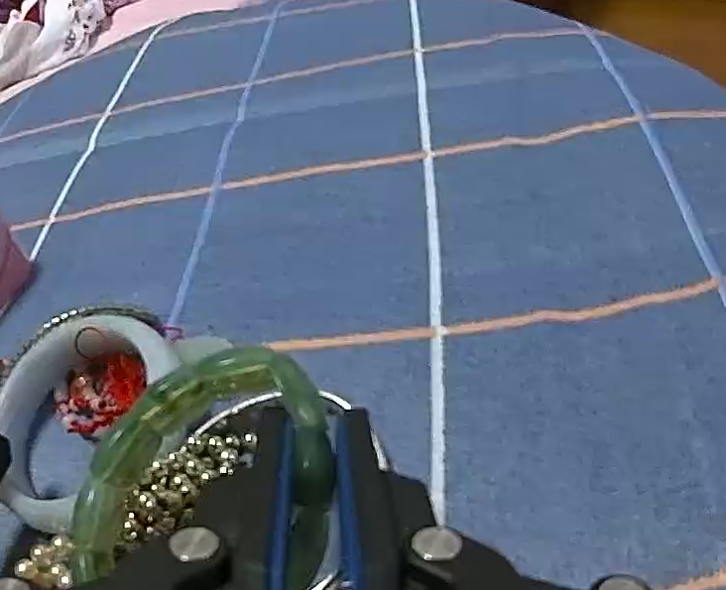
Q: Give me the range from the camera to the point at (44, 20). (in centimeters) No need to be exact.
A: roughly 85 centimeters
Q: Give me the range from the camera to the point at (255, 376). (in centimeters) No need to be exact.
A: roughly 12 centimeters
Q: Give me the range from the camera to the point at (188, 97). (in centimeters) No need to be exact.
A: roughly 32 centimeters
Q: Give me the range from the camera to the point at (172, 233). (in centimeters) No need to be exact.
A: roughly 24 centimeters
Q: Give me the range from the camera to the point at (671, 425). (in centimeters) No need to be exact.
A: roughly 14 centimeters
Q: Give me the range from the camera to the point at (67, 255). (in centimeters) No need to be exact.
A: roughly 25 centimeters
